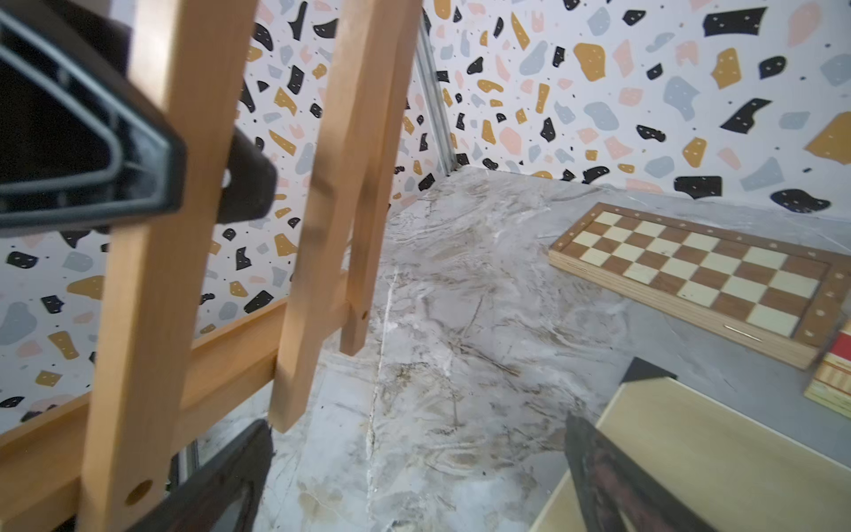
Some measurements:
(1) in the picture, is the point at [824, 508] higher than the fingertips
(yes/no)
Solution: No
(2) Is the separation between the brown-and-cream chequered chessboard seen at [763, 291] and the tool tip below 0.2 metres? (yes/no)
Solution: No
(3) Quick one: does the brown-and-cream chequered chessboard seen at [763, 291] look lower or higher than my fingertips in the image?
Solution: Higher
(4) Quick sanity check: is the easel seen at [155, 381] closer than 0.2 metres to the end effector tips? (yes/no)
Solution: Yes
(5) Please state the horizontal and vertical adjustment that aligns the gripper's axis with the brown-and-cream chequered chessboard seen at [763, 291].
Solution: Right 0.320 metres / down 0.057 metres
